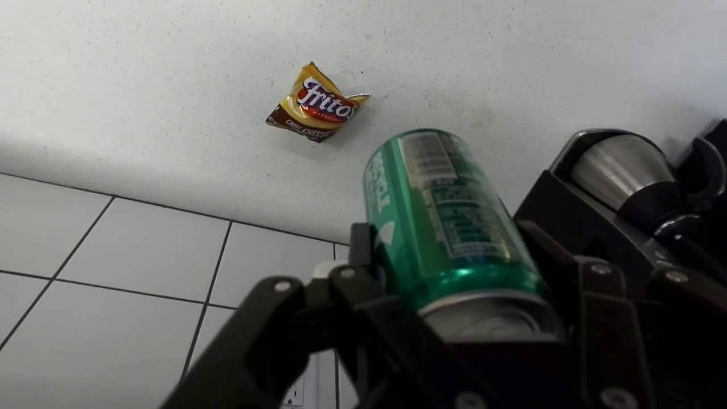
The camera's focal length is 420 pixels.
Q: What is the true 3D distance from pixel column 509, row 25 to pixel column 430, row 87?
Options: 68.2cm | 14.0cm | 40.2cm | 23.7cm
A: 14.0cm
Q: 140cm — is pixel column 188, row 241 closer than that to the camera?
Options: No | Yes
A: Yes
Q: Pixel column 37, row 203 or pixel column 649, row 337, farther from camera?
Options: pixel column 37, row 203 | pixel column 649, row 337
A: pixel column 37, row 203
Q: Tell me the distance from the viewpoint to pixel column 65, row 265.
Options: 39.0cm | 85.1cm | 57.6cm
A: 57.6cm
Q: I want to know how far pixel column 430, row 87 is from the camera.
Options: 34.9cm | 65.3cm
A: 65.3cm
